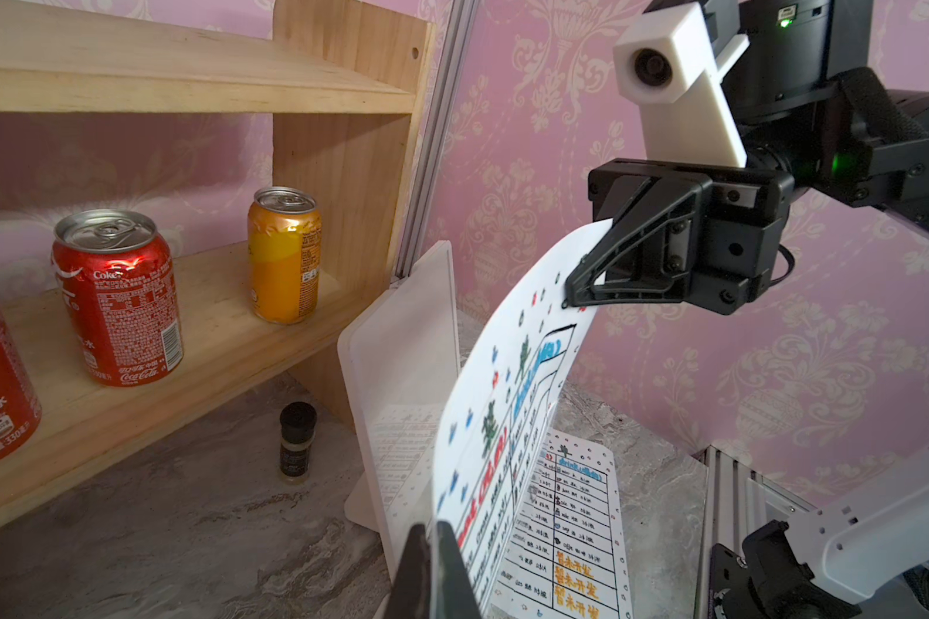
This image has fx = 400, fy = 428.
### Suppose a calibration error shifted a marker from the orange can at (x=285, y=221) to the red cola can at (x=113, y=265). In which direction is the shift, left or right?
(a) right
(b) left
b

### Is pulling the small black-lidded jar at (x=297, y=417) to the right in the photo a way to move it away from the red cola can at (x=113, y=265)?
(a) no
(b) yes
b

